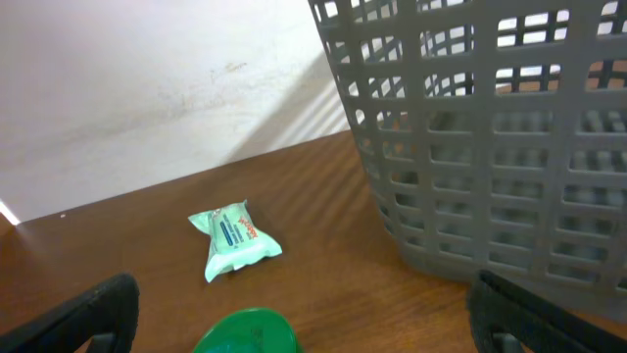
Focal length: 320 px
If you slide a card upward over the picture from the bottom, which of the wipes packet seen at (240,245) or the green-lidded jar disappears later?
the wipes packet
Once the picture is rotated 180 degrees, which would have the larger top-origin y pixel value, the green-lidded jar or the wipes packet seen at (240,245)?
the wipes packet
